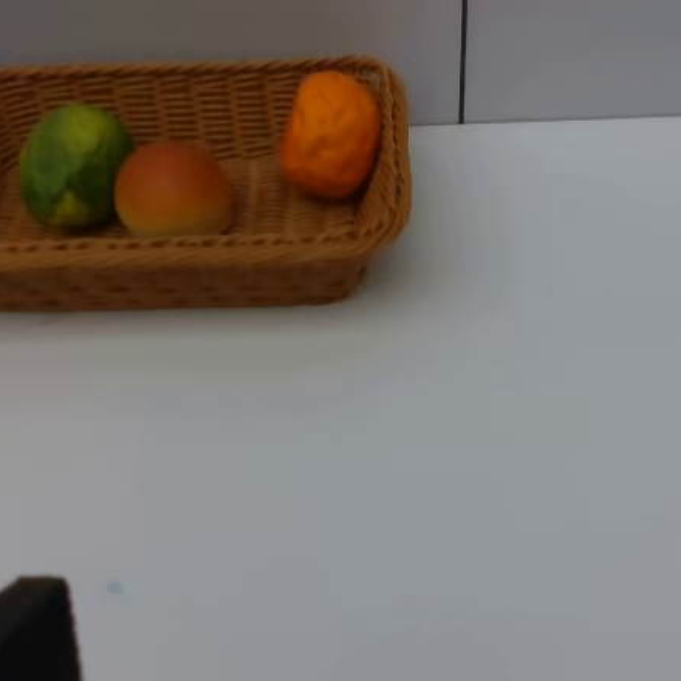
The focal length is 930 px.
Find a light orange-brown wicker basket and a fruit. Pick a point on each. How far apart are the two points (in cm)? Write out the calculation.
Light orange-brown wicker basket: at (293, 248), depth ≈ 48.2 cm
Fruit: at (335, 123), depth ≈ 54.5 cm
Offset across the image ≈ 8.4 cm
Depth offset = 54.5 - 48.2 = 6.3 cm
Distance = √(offset across the image² + depth offset²) = √(8.4² + 6.3²) = 10.5 cm
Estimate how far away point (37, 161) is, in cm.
54.1
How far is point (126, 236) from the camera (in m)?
0.572
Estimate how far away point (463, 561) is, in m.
0.427
